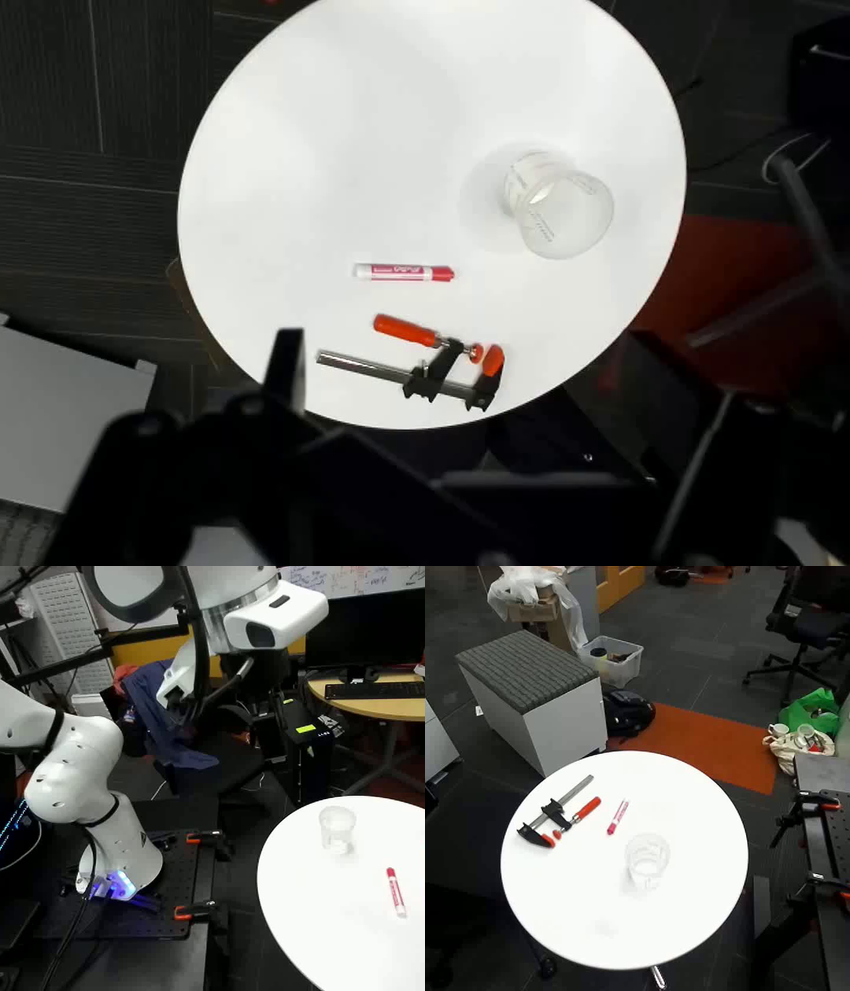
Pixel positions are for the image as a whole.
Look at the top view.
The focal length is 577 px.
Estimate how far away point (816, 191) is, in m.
1.549
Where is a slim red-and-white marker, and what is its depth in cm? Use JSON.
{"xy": [403, 273], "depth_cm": 71.5}
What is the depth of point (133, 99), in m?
1.230
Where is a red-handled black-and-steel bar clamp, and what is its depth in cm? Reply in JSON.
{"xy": [425, 382], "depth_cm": 79.2}
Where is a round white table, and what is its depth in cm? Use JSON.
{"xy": [330, 141], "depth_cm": 62.4}
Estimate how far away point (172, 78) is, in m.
1.214
